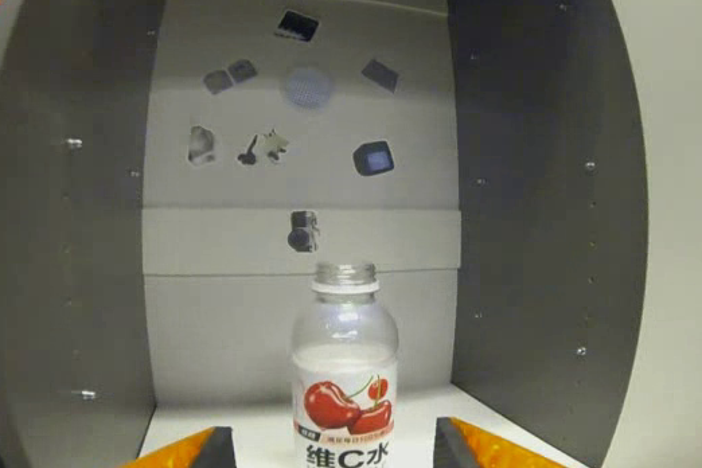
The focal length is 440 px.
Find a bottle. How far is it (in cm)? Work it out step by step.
Location: (344, 347)
Opposite edges: (292, 391), (396, 391)
Apparent size = 396 − 292 = 104 px
Real size ≈ 5.7 cm
Distance from the camera = focal length × real size ÷ apparent size = 440 × 5.7 ÷ 104 = 24.1 cm
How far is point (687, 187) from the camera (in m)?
0.192
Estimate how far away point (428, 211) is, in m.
0.476
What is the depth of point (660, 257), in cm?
21.5
